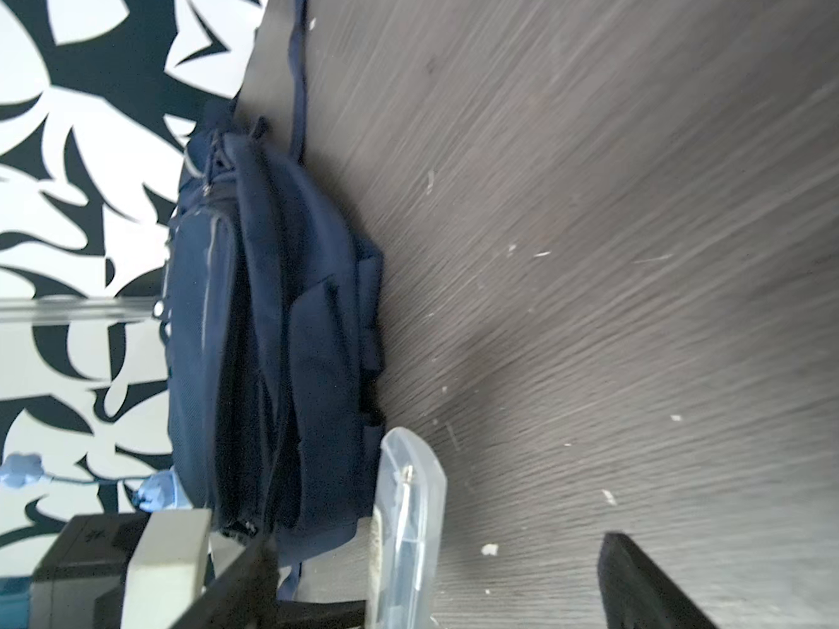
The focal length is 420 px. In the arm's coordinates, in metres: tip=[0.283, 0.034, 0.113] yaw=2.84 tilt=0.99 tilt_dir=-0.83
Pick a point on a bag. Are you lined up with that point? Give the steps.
Bag: pixel (273, 276)
Where the gripper would land if it went straight down: (655, 454)
Offset right in the picture ≈ -0.201 m
Offset up in the picture ≈ 0.066 m
Picture right, in the arm's axes = (cos(yaw), sin(yaw)) = (cos(2.84), sin(2.84)) = (-0.955, 0.297)
Picture up, in the arm's axes = (-sin(yaw), cos(yaw)) = (-0.297, -0.955)
Move = offset right × picture right + offset up × picture up = -0.201 × (-0.955, 0.297) + 0.066 × (-0.297, -0.955) = (0.172, -0.123) m
New position = tip + move = (0.283, 0.034) + (0.172, -0.123) = (0.455, -0.089) m
Length of the move = √(0.172² + (-0.123)²) = 0.211 m
Lined up (within 0.02 m)? 0.211 ≥ 0.02, so no
